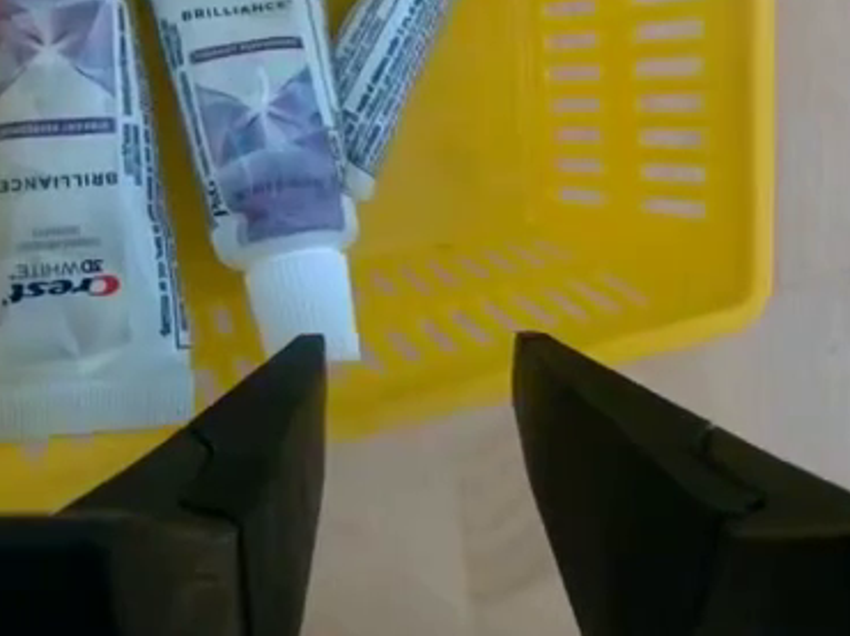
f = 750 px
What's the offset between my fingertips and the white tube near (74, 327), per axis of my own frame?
left 5.3 cm, up 0.2 cm, forward 0.7 cm
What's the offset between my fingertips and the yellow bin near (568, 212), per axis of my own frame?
right 4.1 cm, up 0.1 cm, forward 6.7 cm
